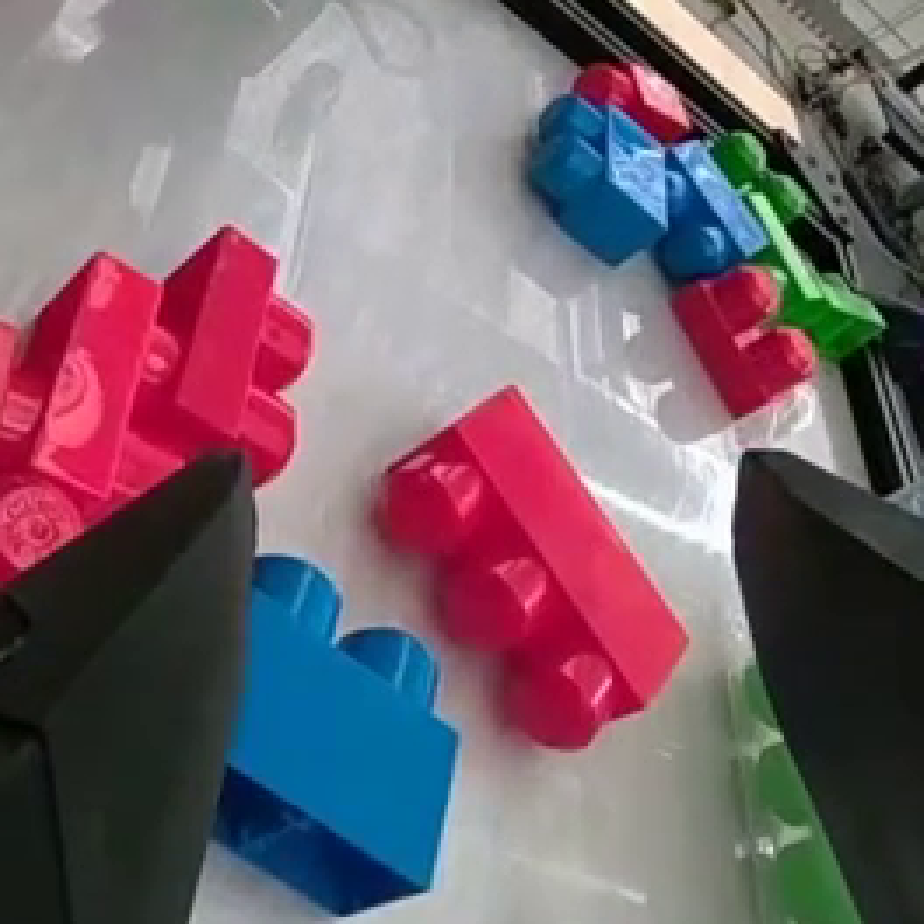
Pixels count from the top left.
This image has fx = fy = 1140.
Operator: To centre the blue brick seen at (715, 239), which direction would be productive to pan, right or left?
Robot: right
Operator: After mirroring the image left-to-right, which would appear higher, the red two-stud block seen at (761, 362) or the blue block seen at (596, 159)?
Robot: the blue block
Operator: If my eyes are on the red two-stud block seen at (761, 362) and I'm where the camera is, should I glance left or right to spot the blue block seen at (596, 159)?
Robot: left
